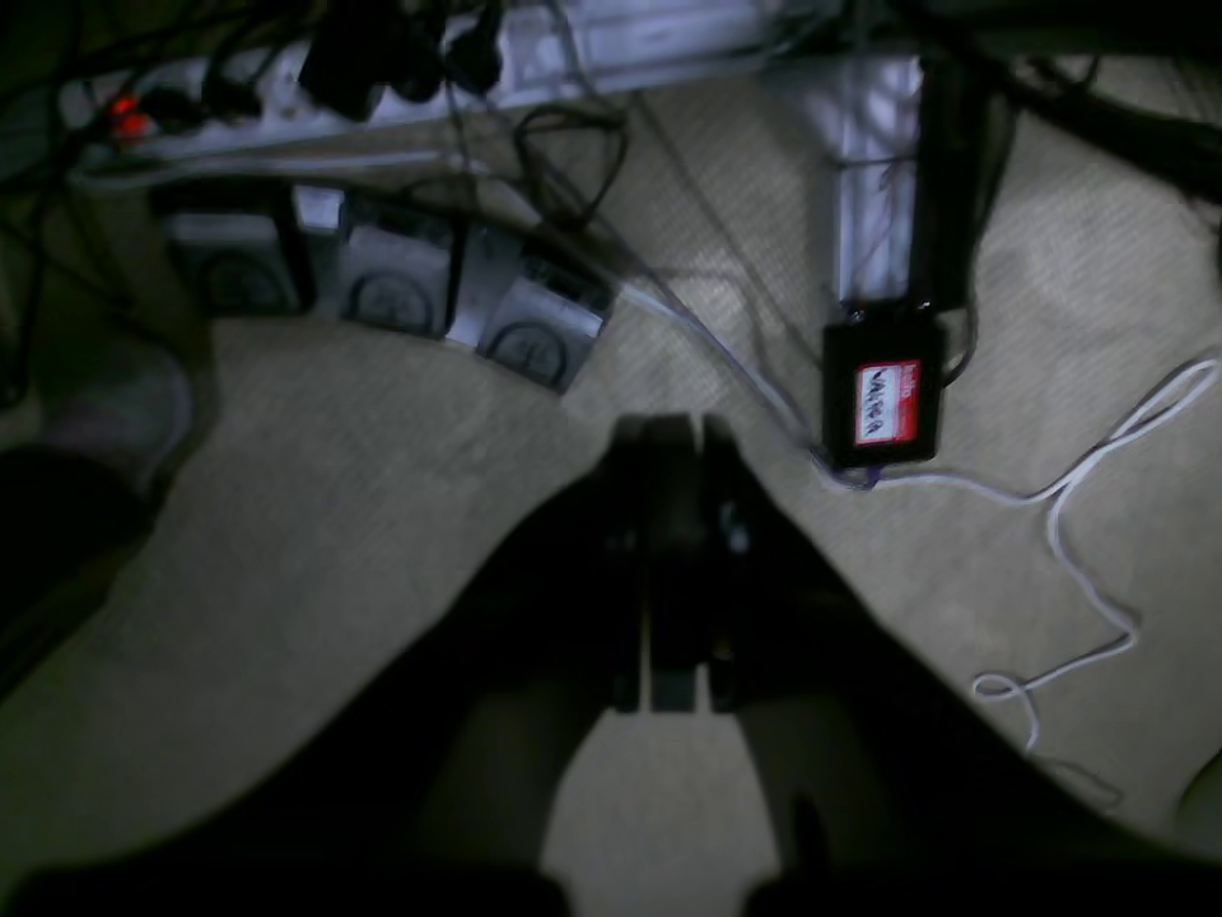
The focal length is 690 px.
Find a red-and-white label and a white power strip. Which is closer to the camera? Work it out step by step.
Red-and-white label: pixel (881, 395), depth ≈ 61.1 cm
White power strip: pixel (517, 59), depth ≈ 46.8 cm
Comparison: 46.8 < 61.1
Closer to the camera: white power strip
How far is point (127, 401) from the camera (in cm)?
63.9
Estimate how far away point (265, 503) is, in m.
0.775
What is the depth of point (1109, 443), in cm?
77.2
